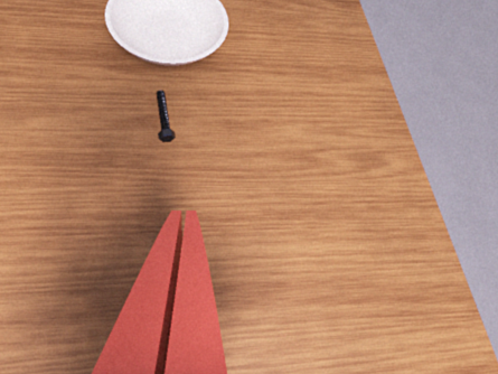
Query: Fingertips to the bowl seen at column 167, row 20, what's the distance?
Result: 19.8 cm
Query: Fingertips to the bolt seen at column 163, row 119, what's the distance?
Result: 11.5 cm
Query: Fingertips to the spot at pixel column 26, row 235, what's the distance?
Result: 11.1 cm
